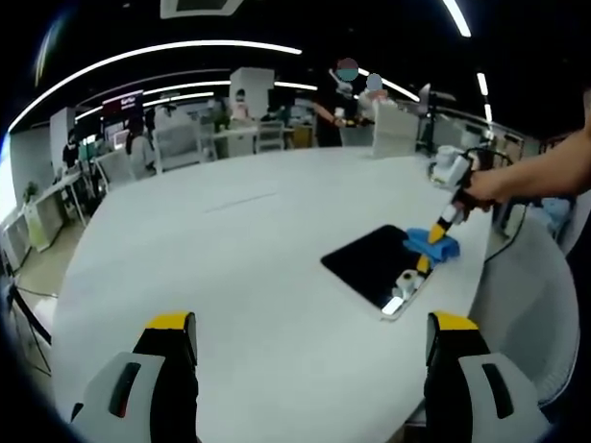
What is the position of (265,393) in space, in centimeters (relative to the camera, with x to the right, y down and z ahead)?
(-3.5, 18.3, 15.8)

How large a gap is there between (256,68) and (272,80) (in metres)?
0.501

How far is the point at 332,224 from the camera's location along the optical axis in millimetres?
472

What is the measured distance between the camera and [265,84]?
392.1 centimetres

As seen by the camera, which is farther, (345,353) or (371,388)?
(345,353)

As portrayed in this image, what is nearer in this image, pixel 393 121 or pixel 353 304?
pixel 353 304

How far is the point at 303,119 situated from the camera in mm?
4416

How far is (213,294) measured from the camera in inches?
11.12

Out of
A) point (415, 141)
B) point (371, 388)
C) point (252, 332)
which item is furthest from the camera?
point (415, 141)

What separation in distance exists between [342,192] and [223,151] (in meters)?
2.631

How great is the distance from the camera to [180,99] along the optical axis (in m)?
3.487

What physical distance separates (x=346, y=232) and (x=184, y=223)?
1.305ft

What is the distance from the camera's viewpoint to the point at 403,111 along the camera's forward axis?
1.202 meters

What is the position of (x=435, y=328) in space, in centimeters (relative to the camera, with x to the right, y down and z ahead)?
(7.1, 5.4, 7.5)

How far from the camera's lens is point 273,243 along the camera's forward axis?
0.402 meters

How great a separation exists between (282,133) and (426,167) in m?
2.571

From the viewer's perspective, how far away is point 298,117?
433.7 centimetres
